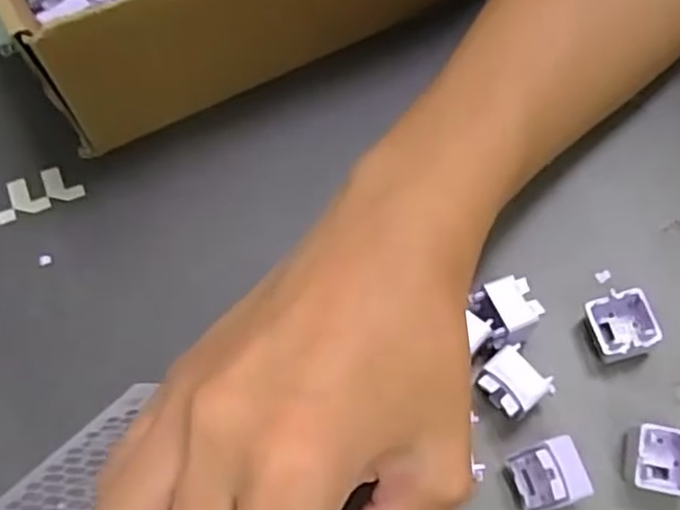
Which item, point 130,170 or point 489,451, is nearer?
point 489,451

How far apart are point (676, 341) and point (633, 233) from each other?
4.5 centimetres

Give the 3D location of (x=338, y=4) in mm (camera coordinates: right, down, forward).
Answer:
(-1, -101, 286)

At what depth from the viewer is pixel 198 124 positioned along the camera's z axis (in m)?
0.295

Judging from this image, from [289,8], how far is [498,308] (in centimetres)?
13.9

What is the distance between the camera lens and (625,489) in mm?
230

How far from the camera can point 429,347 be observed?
189 millimetres

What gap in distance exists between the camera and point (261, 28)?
0.275 meters

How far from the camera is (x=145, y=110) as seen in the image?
281mm

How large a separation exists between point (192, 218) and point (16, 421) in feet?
0.313

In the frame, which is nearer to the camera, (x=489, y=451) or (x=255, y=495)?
(x=255, y=495)

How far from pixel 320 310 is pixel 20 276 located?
0.139 m

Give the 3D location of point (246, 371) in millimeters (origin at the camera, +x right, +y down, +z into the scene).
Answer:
(-23, 29, 174)

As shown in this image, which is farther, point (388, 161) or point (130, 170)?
point (130, 170)

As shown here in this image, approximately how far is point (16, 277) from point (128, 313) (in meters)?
0.045

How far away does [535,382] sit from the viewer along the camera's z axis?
226mm

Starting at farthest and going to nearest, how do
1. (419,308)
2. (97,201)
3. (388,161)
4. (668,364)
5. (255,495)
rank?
1. (97,201)
2. (668,364)
3. (388,161)
4. (419,308)
5. (255,495)

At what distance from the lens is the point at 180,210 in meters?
0.279

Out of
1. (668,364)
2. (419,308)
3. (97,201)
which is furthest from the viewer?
(97,201)

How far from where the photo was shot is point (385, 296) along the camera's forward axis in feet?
0.626

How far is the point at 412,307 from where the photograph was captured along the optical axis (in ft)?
0.630

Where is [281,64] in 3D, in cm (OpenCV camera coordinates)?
(-2.5, -8.1, 29.9)

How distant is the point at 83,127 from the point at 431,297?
0.157 meters
